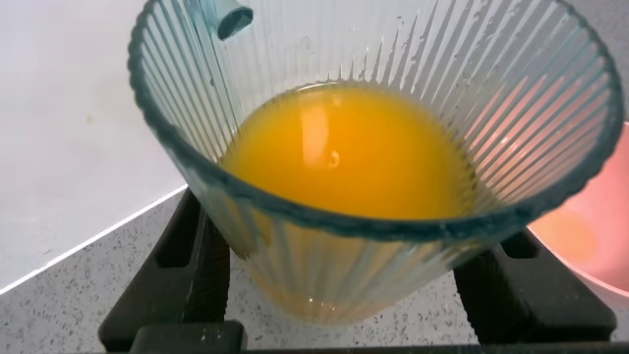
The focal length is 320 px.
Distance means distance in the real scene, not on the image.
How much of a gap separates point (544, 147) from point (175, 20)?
0.09 meters

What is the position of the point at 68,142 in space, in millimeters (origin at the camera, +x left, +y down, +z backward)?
(180, -25, -235)

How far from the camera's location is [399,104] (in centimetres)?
11.7

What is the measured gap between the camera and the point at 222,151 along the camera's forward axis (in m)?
0.10

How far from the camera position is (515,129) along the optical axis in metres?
0.08

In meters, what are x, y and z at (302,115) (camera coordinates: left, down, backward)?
(0.002, -0.023, -0.121)

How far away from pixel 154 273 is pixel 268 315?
202 mm

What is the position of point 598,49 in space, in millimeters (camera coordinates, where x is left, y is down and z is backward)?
(-62, -27, -68)

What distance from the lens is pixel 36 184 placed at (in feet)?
0.79

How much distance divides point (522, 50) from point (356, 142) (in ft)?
0.18

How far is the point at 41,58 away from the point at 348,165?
0.21 metres

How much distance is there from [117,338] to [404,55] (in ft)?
0.37

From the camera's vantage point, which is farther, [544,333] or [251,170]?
[251,170]

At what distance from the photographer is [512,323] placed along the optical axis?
68 millimetres

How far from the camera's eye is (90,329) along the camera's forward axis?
25.8cm

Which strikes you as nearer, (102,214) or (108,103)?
(108,103)

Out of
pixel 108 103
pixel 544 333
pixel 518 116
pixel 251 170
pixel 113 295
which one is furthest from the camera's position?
pixel 113 295

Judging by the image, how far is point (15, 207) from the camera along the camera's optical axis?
244mm

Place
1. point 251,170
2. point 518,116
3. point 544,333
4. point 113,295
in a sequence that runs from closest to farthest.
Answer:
point 544,333
point 518,116
point 251,170
point 113,295

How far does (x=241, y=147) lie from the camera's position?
0.11m

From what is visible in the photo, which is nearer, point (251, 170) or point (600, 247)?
point (251, 170)

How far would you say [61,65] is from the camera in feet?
0.67

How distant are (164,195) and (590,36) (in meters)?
0.33
